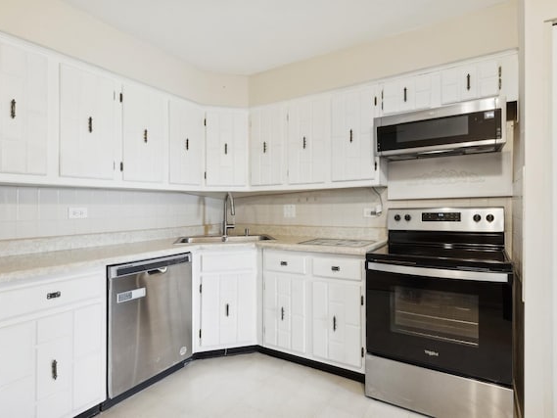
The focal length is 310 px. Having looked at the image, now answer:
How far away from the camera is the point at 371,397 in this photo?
1976 mm

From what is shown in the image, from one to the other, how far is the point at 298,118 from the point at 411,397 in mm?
2204

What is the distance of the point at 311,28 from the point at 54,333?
8.07ft

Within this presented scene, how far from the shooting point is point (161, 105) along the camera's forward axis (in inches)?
102

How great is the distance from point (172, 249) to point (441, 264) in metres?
1.77

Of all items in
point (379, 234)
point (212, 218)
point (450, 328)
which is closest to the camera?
point (450, 328)

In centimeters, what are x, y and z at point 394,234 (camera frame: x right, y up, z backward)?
(94, -21, -249)

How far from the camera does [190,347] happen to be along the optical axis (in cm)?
242

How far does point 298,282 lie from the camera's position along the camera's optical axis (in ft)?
7.80

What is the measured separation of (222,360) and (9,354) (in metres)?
1.41

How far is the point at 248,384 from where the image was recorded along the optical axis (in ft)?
7.10

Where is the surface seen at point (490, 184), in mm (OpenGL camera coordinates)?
(1498, 173, -2134)

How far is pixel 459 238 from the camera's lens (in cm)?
222

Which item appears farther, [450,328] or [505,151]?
[505,151]

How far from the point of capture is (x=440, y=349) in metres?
1.76

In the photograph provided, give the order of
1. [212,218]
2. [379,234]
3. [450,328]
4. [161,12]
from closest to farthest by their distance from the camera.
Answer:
1. [450,328]
2. [161,12]
3. [379,234]
4. [212,218]

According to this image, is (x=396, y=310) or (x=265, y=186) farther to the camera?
(x=265, y=186)

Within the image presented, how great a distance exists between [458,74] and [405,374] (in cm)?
197

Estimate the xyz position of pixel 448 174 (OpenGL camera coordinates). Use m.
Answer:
(1.29, 0.26, -2.30)

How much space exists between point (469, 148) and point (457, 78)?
1.62ft

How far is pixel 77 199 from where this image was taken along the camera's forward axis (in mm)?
2359

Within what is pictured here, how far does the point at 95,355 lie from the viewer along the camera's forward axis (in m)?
1.83
